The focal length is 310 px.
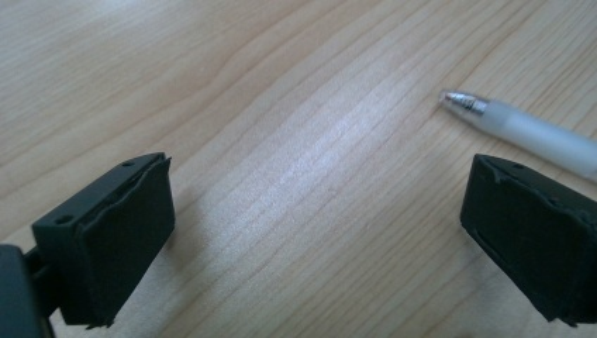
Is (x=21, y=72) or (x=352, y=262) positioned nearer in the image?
(x=352, y=262)

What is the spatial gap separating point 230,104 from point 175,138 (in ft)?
0.078

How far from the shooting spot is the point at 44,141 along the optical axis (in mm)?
110

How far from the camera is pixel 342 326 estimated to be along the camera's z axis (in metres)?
0.089

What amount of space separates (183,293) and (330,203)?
2.11 inches

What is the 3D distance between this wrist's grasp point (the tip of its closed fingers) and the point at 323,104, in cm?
2.7

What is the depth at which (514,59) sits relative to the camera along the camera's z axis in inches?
5.03

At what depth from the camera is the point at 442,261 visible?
3.79 inches

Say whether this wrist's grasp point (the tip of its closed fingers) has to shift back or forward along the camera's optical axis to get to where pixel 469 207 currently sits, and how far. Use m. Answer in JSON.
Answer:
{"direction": "back", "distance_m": 0.025}

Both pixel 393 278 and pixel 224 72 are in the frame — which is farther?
pixel 224 72

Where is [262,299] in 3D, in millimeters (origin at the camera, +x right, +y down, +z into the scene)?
(-11, 39, 92)

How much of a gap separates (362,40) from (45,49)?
0.435 feet

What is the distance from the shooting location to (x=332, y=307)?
0.091 m

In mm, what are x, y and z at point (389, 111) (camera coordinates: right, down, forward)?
(35, -22, 117)

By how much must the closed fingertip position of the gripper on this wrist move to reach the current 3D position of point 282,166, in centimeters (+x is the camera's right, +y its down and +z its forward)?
(-1.6, -0.3, -0.4)

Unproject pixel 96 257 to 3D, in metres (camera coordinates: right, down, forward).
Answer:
(-0.039, 0.017, 0.059)

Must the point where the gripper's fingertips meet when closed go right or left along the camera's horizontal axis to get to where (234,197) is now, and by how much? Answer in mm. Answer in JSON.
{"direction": "left", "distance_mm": 32}

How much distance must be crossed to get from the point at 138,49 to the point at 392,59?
106mm

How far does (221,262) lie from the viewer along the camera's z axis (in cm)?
9.5

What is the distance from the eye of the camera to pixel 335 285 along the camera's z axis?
0.306 ft

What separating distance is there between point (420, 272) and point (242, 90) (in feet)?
0.296

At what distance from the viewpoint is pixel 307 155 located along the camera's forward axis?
11.0cm

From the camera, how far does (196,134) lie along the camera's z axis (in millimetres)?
112

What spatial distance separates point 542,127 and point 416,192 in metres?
0.049

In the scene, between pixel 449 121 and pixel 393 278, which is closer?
pixel 393 278
